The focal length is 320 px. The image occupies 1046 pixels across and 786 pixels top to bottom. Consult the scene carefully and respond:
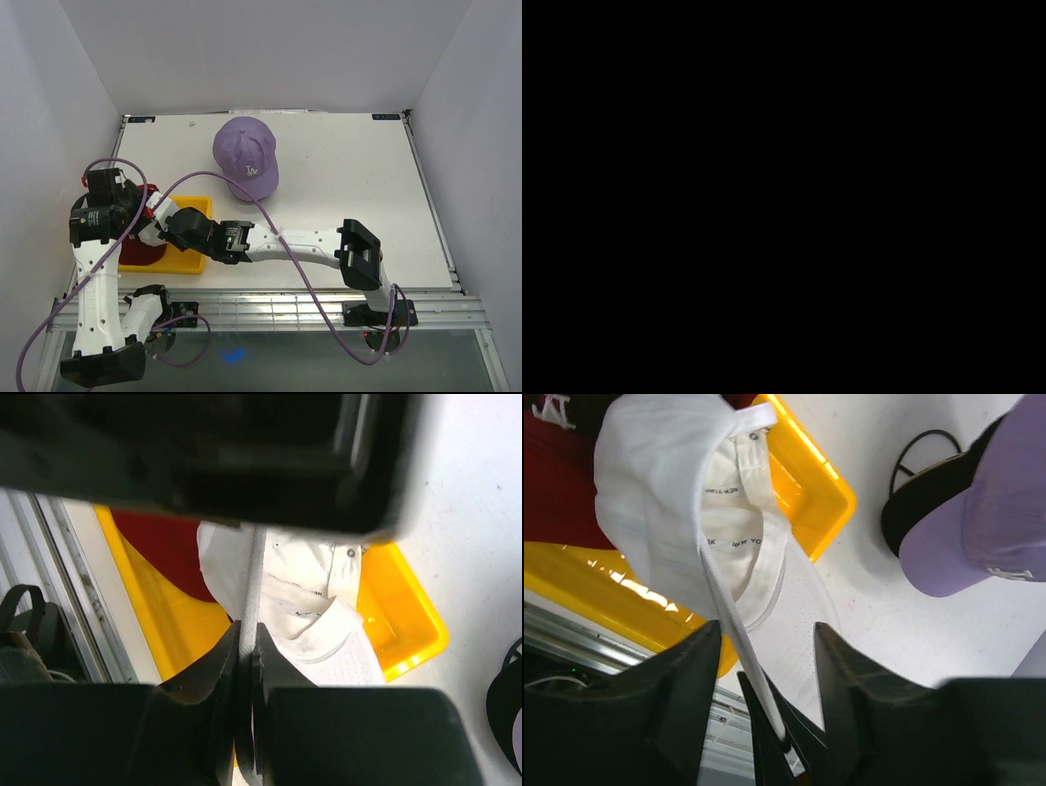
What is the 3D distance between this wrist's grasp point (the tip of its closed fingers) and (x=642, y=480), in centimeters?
10.3

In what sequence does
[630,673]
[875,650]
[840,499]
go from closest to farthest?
[630,673], [840,499], [875,650]

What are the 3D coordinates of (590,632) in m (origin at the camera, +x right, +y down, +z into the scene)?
(-0.202, 0.042, 0.340)

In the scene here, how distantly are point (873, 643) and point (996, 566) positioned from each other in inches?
9.41

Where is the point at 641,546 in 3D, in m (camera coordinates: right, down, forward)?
(-0.084, -0.028, 0.194)

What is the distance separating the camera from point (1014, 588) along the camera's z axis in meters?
0.653

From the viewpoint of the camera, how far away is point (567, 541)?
0.280m

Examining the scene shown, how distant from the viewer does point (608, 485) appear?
0.620 feet

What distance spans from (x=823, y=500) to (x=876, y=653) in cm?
28.7

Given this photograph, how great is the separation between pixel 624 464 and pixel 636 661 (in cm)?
25.8

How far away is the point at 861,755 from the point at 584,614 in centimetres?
26.4

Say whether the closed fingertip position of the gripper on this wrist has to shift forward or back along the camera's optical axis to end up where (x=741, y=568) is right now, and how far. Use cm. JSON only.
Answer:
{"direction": "forward", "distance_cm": 12.4}

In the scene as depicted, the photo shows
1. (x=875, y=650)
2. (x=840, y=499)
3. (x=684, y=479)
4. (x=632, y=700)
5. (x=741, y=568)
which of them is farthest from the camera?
(x=875, y=650)

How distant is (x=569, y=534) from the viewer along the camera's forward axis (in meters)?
0.278

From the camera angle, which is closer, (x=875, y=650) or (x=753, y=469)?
(x=753, y=469)

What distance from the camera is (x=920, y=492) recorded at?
14.27 inches

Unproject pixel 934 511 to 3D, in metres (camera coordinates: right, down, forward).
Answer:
(0.163, -0.085, 0.332)

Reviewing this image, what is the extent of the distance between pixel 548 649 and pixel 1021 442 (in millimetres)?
477

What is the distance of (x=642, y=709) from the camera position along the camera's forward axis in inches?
2.51

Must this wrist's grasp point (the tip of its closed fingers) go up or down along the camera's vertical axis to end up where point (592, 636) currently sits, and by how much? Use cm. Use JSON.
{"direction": "down", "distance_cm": 3.0}

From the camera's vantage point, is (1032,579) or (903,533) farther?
(903,533)

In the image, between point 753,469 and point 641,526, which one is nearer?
point 641,526

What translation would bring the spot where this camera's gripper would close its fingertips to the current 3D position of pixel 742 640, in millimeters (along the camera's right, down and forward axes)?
(-12, 5, 2)

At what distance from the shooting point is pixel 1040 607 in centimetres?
73.1

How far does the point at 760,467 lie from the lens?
1.020 feet

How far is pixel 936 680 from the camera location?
0.639 metres

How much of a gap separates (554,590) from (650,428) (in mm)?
154
